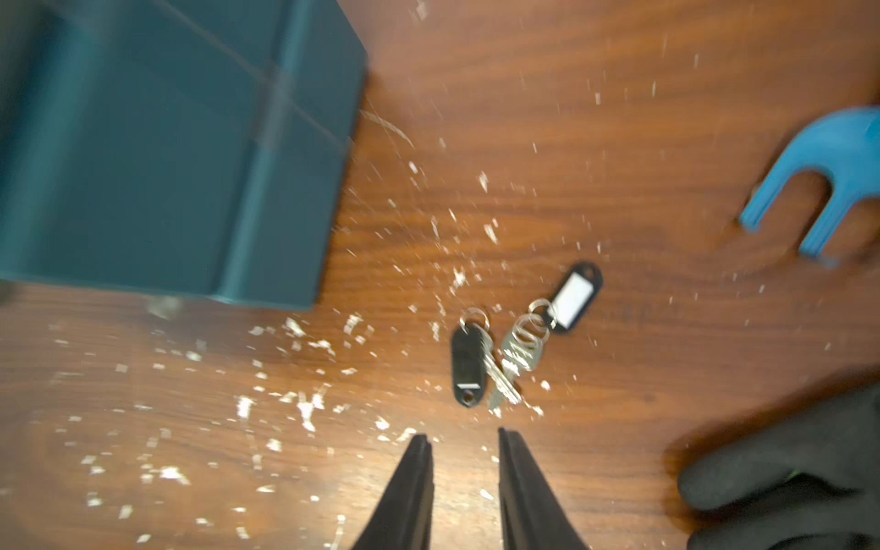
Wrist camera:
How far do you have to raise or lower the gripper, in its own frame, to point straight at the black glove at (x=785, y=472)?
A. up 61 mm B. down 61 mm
B.
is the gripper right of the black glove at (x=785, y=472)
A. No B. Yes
A.
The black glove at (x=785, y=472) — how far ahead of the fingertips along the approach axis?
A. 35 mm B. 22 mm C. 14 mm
A.
